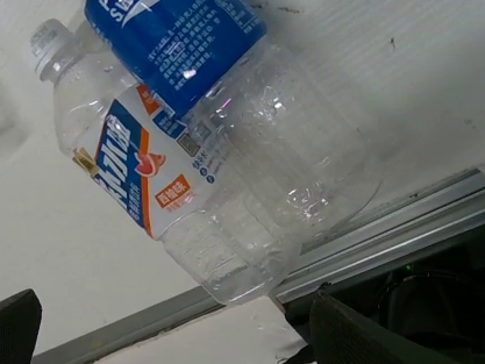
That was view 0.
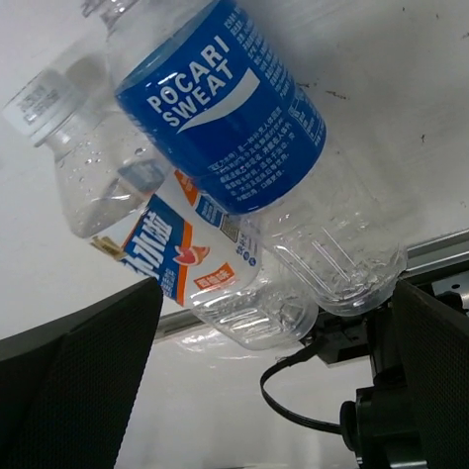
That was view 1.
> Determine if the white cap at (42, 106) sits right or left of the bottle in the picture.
left
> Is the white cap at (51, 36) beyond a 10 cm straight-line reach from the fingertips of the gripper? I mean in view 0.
yes
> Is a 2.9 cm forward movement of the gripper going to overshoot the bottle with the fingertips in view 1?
no
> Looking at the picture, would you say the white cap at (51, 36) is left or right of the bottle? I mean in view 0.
left
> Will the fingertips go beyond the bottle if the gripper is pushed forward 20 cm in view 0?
yes
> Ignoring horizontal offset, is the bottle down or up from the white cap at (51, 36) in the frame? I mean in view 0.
down
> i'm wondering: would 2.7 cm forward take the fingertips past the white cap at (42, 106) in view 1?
no
